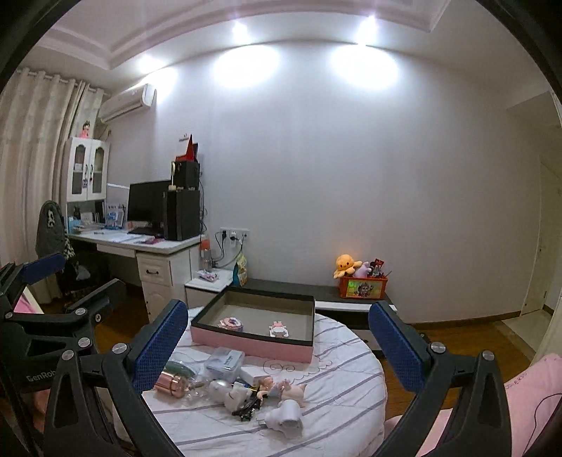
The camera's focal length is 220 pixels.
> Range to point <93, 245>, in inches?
56 inches
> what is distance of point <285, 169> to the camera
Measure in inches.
61 inches
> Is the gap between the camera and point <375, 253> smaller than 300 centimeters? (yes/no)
yes
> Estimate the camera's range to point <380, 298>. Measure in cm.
136 centimeters
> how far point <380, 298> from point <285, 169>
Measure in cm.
115 centimeters
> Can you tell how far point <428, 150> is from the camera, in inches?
52 inches
